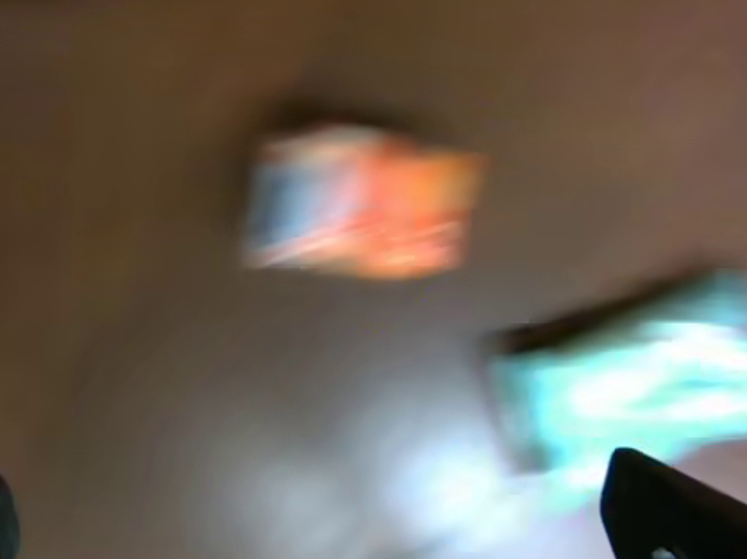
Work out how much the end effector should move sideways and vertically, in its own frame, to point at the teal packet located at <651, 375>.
Right: 0.175 m / down: 0.082 m.
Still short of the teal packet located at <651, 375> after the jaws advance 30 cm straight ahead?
No.
